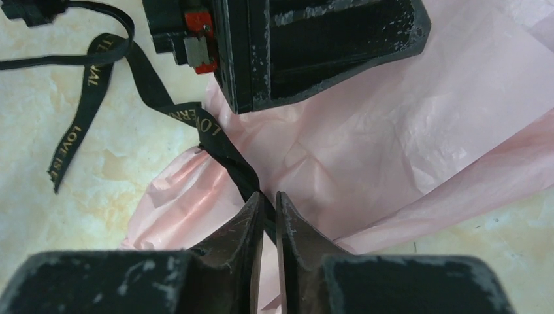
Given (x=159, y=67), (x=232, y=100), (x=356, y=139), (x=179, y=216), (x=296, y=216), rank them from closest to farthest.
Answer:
(x=232, y=100)
(x=296, y=216)
(x=356, y=139)
(x=179, y=216)
(x=159, y=67)

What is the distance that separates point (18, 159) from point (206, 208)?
251 mm

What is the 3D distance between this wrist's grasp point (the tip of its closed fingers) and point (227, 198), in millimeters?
84

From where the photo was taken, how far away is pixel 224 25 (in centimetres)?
6.7

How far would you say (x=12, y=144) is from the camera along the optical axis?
12.53 inches

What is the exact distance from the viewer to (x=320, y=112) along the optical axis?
7.40 inches

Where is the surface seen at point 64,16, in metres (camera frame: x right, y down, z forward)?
(-0.243, -0.162, 0.318)

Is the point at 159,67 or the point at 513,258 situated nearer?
the point at 513,258

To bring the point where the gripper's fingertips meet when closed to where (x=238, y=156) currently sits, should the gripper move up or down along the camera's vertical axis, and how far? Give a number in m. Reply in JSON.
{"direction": "up", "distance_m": 0.022}

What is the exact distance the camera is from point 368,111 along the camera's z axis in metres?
0.18

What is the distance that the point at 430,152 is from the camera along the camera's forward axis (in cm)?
17.1

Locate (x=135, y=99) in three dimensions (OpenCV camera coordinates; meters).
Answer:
(-0.141, -0.059, 0.280)

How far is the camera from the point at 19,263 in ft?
0.97

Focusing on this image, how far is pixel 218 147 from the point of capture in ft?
0.69

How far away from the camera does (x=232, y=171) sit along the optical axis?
197 mm

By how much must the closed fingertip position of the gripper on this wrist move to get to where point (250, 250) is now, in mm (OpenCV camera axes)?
(-4, 8, -61)

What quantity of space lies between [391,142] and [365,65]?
0.09m

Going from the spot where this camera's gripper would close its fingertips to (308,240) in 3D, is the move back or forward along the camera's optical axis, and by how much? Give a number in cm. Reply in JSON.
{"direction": "back", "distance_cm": 6.5}

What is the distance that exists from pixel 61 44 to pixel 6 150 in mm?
136

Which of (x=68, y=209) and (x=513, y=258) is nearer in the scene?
(x=513, y=258)

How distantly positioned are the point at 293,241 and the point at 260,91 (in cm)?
4.4

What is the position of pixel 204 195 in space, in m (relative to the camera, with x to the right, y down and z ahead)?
(-0.059, 0.030, 0.230)

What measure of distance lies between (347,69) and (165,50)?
0.193 feet

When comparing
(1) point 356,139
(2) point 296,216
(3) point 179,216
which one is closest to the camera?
(2) point 296,216

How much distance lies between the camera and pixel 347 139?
18.1 cm

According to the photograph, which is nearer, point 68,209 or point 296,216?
point 296,216

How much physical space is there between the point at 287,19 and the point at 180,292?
0.07 m
